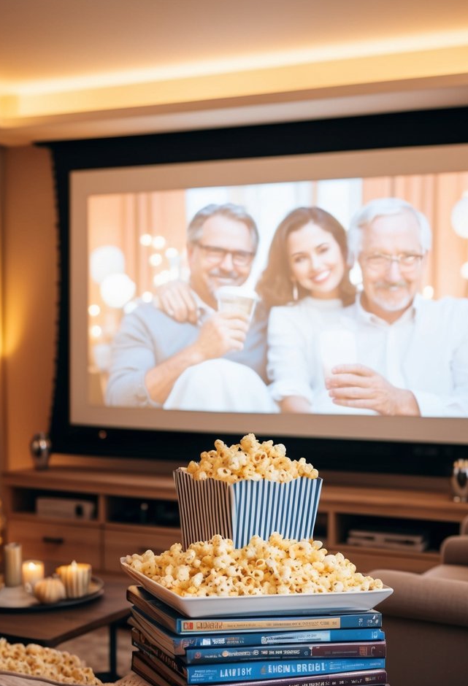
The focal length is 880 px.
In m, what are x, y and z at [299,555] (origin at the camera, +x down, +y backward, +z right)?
(0.29, -1.20, 0.09)

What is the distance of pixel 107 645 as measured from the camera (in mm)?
4178

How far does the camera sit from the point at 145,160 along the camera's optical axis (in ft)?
17.2

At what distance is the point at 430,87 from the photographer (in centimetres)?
417

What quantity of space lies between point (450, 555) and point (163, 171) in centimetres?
279

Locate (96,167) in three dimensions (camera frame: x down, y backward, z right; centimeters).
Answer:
(-107, -536, -84)

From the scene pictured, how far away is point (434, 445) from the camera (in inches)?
178

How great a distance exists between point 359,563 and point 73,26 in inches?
114

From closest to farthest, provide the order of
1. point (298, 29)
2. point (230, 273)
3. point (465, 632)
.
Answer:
point (465, 632) < point (298, 29) < point (230, 273)

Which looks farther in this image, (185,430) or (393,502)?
(185,430)

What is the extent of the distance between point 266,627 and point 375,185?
12.3 feet

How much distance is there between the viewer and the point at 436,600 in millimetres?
2431

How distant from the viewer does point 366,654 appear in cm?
118

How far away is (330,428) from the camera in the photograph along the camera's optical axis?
4.73m

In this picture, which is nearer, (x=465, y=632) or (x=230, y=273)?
(x=465, y=632)

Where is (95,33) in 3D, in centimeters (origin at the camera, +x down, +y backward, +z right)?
(-151, -429, -68)

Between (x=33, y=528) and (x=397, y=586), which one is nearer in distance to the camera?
(x=397, y=586)

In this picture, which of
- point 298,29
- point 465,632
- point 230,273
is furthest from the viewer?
point 230,273

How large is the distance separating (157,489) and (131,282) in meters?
1.28

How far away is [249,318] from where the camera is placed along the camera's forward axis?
4.93m

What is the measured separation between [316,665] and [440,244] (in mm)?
3577

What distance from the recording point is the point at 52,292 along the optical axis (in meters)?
5.65

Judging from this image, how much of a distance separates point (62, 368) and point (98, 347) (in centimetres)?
32
